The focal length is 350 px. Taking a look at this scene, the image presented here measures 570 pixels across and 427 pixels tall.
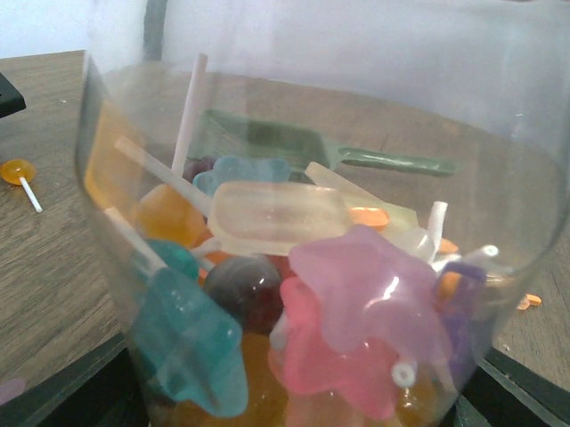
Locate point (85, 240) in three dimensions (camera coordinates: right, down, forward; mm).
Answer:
(-97, 12, 166)

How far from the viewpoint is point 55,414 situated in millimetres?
54

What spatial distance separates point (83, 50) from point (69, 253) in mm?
477

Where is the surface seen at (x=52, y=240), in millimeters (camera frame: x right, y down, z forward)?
(-111, 11, 162)

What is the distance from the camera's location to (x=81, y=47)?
0.54m

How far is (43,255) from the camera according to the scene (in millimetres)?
153

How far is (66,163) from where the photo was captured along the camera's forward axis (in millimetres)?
224

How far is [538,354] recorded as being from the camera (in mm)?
146

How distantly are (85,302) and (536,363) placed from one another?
18.4cm

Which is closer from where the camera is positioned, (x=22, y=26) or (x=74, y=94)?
(x=74, y=94)

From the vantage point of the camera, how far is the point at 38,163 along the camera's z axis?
0.719 feet

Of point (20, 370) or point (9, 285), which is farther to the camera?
point (9, 285)

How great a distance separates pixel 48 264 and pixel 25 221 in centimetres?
3.8

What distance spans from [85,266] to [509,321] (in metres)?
0.19

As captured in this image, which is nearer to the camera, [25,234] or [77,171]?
[25,234]

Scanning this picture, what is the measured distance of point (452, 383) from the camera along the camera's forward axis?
0.07 meters

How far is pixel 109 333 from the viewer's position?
12.6 centimetres
